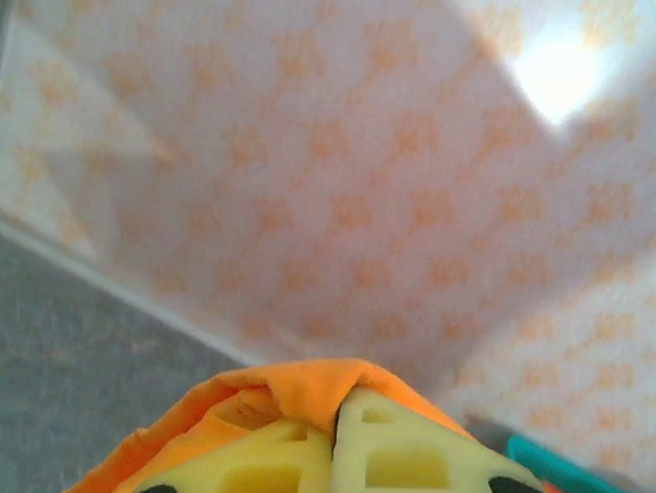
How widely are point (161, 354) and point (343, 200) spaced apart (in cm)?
31.9

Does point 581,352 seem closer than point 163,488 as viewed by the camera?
No

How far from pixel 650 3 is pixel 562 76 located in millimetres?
87

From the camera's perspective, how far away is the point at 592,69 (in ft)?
1.542

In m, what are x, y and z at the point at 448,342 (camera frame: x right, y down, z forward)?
(0.165, 0.131, 0.709)

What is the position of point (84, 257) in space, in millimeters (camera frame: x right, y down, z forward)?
(-337, 14, 714)

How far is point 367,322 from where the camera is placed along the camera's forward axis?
71.1 centimetres

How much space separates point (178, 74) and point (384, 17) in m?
0.223

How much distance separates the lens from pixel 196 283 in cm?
71.7

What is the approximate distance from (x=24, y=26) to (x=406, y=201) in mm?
451

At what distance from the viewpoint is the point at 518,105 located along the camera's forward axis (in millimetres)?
501

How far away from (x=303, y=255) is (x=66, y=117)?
32.3 centimetres

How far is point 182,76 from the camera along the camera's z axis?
0.539 metres

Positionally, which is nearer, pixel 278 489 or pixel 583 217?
pixel 278 489

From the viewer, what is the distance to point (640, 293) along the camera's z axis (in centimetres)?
60.9

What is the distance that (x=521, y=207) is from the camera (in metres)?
0.568

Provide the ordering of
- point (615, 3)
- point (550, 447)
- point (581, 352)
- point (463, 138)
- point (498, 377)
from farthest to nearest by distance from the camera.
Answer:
1. point (550, 447)
2. point (498, 377)
3. point (581, 352)
4. point (463, 138)
5. point (615, 3)

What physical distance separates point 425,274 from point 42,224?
1.691 ft

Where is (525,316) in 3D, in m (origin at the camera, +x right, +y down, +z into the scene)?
(0.251, 0.089, 0.660)

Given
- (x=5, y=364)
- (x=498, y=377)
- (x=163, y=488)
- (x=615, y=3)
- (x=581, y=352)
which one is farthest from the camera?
(x=498, y=377)

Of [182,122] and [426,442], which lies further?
[182,122]

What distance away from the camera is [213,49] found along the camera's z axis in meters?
0.516

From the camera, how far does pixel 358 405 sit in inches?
3.43
